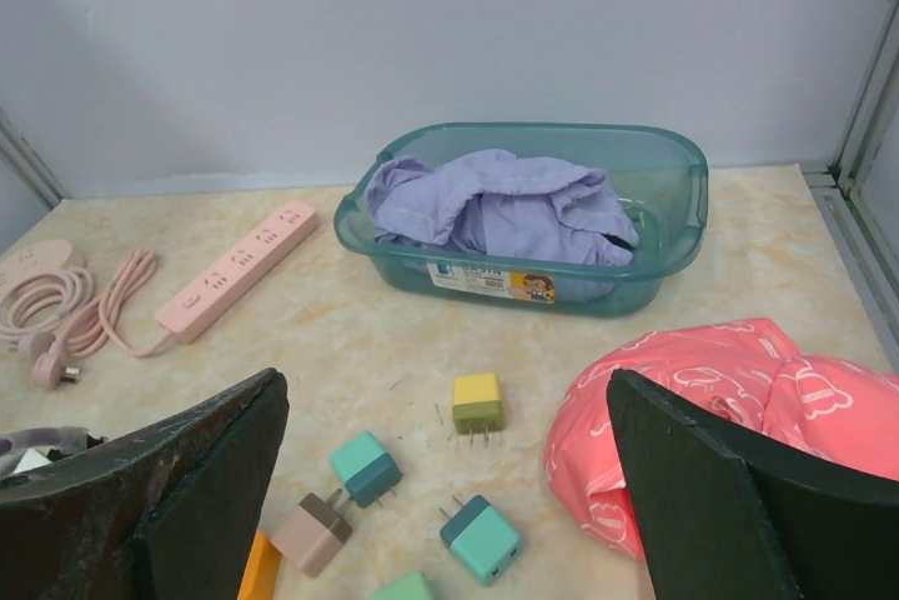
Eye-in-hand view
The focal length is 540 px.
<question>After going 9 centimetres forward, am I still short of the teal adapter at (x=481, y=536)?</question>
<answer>no</answer>
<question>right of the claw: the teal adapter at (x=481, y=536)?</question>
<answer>yes</answer>
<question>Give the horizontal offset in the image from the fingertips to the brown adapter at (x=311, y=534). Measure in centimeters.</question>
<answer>left 10.7 centimetres</answer>
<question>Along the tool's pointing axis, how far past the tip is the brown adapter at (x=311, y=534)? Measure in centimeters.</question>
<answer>4.4 centimetres</answer>
